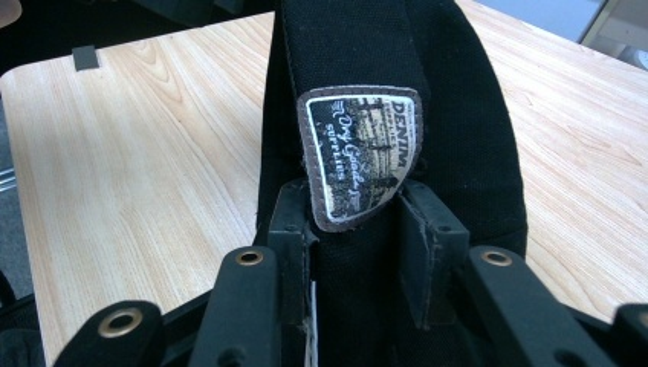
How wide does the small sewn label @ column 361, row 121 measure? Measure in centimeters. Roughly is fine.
Approx. 3 centimeters
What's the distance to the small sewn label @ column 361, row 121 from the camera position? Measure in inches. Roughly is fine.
Approx. 3 inches
